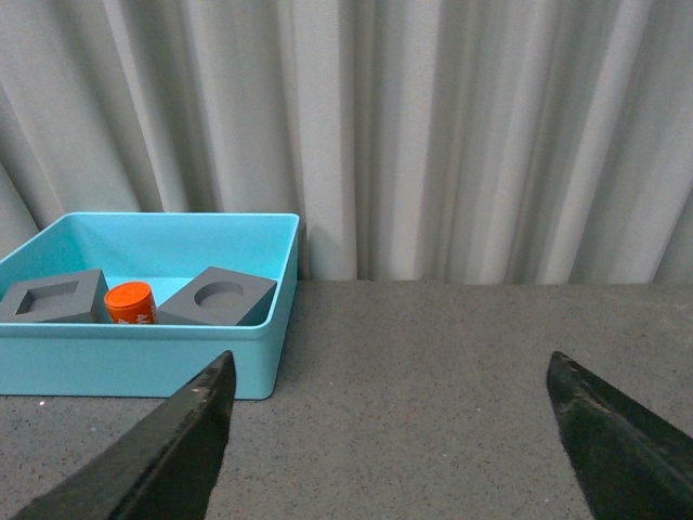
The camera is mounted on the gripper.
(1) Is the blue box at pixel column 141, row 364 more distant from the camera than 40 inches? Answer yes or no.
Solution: no
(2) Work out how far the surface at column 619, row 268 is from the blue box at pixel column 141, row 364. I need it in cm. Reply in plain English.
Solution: distance from the surface at column 619, row 268 to the blue box at pixel column 141, row 364 is roughly 64.2 centimeters
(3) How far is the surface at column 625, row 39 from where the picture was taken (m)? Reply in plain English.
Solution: The camera sees the surface at column 625, row 39 at a depth of 0.461 meters.
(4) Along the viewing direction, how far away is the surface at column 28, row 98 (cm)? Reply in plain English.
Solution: In camera coordinates, the surface at column 28, row 98 has a depth of 49.1 centimeters.
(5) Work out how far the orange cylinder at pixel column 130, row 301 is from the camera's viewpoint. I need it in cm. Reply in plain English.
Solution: The orange cylinder at pixel column 130, row 301 is at a depth of 43.4 centimeters.
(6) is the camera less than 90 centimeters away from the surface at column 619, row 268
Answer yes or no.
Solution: yes
